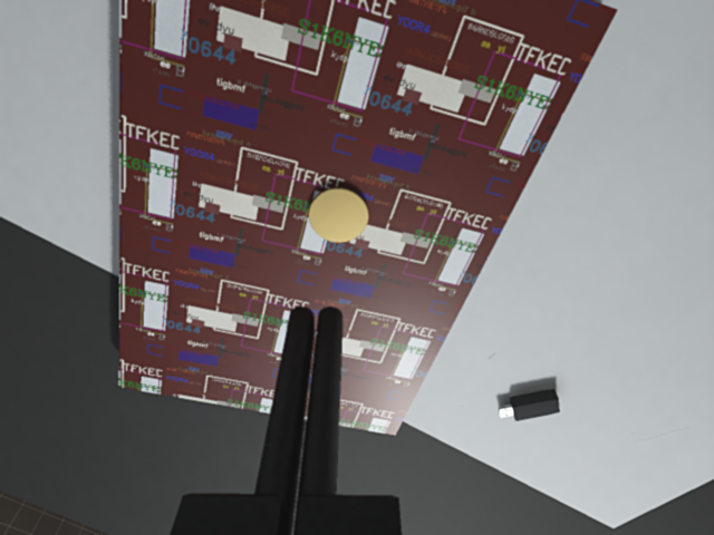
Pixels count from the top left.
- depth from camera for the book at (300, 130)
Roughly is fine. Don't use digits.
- fifteen centimetres
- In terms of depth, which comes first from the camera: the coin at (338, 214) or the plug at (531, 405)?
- the coin
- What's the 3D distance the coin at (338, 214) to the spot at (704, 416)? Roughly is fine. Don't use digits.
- twenty-four centimetres
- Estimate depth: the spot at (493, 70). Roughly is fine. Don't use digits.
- fourteen centimetres
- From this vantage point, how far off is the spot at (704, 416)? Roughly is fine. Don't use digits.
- twenty-five centimetres
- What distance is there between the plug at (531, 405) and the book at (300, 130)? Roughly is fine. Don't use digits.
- eighteen centimetres
